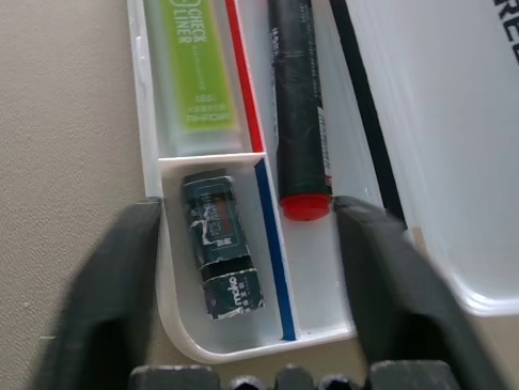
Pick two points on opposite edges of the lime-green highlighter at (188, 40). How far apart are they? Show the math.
Real span ≈ 2.6 cm
Edge pixels: (150, 49), (218, 34)
Span in the image = sqrt((218 - 150)^2 + (49 - 34)^2) = 70 px
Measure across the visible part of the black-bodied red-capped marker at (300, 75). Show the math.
Real span ≈ 1.6 cm
Edge pixels: (274, 77), (317, 74)
Span in the image = sqrt((317 - 274)^2 + (77 - 74)^2) = 43 px
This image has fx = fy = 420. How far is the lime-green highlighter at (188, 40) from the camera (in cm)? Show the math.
Distance from the camera = focal length * real span / span in the image = 420 * 2.6 / 70 = 15.6 cm
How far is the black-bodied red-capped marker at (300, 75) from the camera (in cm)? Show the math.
Distance from the camera = focal length * real span / span in the image = 420 * 1.6 / 43 = 15.6 cm
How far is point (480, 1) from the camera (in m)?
0.130
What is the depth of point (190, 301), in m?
0.139
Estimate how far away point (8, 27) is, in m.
0.157
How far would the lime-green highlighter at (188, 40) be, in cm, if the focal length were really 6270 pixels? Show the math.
Distance from the camera = focal length * real span / span in the image = 6270 * 2.6 / 70 = 232.9 cm
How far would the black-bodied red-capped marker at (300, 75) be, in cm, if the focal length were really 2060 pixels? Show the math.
Distance from the camera = focal length * real span / span in the image = 2060 * 1.6 / 43 = 76.7 cm
